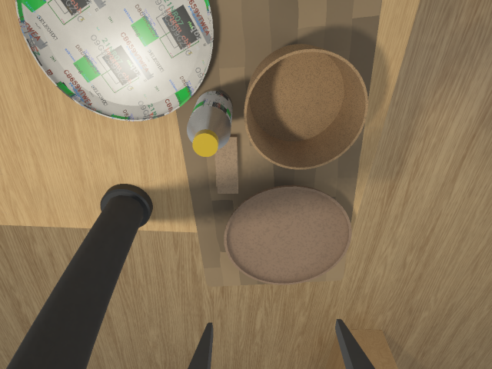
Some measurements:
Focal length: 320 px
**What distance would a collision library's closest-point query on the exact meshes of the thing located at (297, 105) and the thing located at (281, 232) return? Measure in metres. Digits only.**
0.067

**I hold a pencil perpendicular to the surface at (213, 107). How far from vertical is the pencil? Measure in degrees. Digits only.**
89

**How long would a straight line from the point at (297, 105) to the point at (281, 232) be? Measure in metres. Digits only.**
0.255

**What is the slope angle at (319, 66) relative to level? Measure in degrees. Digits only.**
0

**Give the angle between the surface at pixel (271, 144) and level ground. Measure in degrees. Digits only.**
86

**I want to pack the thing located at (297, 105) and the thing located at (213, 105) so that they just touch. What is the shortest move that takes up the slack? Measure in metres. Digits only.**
0.018

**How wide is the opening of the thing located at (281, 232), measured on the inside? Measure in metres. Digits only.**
0.233

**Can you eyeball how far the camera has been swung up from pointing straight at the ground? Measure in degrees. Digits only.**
31

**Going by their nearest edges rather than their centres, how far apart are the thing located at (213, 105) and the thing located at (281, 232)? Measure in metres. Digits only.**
0.133

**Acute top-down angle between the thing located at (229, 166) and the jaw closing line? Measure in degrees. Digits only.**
89

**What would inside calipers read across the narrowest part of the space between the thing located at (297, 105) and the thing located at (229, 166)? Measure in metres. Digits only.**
0.033

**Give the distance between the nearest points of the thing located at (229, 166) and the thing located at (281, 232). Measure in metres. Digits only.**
0.017

